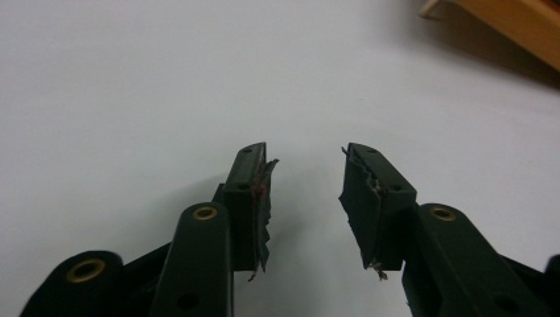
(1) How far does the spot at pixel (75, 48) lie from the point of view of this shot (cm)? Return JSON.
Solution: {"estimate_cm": 17}
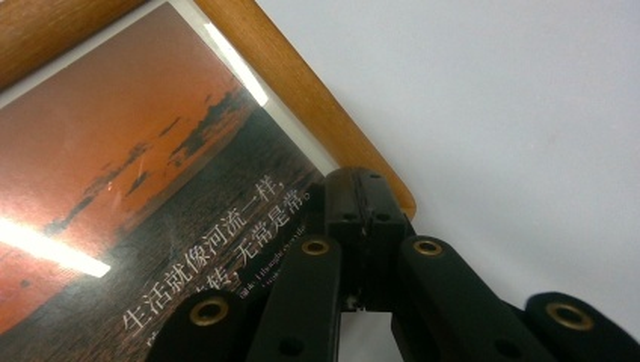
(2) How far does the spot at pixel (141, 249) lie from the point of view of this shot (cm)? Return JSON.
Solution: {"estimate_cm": 9}
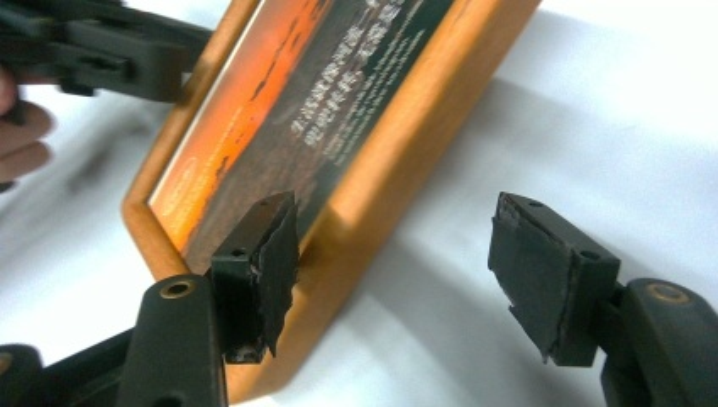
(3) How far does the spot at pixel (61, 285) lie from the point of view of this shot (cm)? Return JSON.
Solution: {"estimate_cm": 20}
